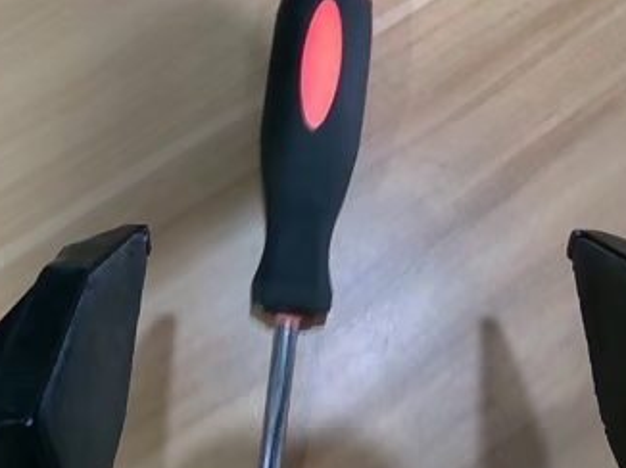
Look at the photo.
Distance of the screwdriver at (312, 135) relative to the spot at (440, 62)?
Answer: Around 0.047 meters.
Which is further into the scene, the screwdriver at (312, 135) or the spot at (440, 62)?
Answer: I'd go with the spot at (440, 62).
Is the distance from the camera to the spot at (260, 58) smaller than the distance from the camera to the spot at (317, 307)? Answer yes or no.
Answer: No.
